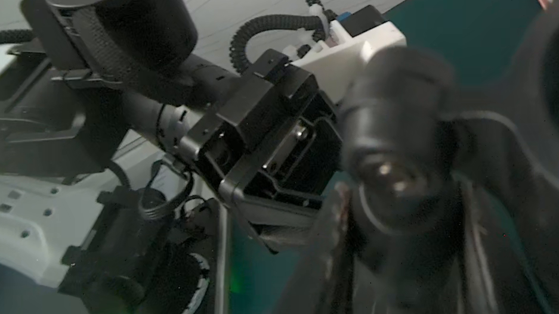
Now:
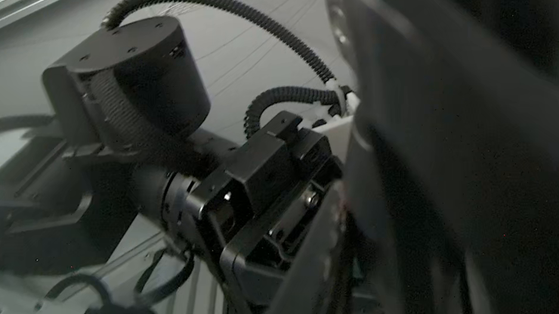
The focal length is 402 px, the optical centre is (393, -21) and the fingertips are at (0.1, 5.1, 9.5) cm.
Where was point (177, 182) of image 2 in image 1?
[169, 110]
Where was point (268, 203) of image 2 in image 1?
[260, 138]
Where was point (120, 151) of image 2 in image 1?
[109, 79]
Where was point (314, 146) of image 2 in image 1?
[301, 85]
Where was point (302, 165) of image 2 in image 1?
[291, 104]
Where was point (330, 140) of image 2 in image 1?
[316, 77]
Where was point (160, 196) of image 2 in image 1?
[154, 121]
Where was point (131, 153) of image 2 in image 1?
[120, 82]
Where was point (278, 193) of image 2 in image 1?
[269, 128]
